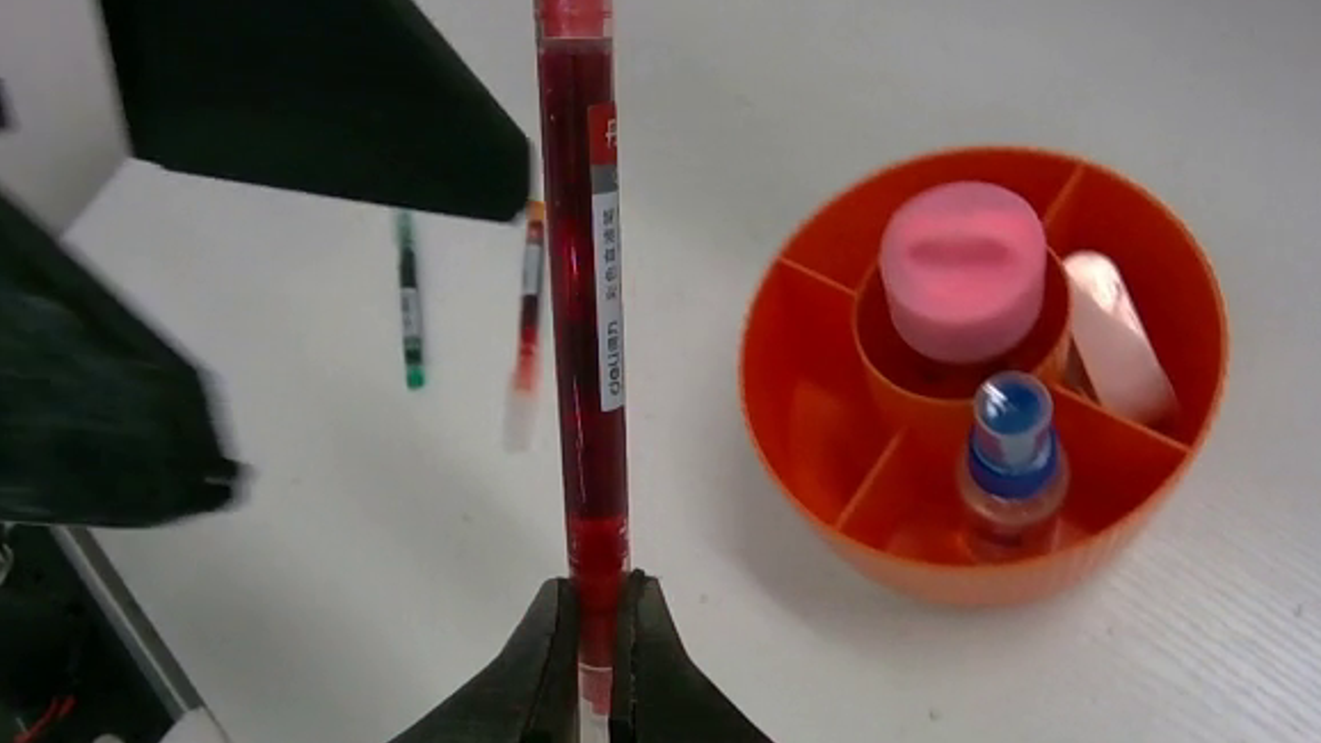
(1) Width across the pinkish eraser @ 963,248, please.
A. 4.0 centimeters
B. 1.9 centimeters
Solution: A.
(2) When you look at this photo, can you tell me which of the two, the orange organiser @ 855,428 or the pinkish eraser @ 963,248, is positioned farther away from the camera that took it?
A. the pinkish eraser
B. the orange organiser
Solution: B.
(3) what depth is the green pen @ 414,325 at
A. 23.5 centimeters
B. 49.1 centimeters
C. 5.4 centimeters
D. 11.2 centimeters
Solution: B.
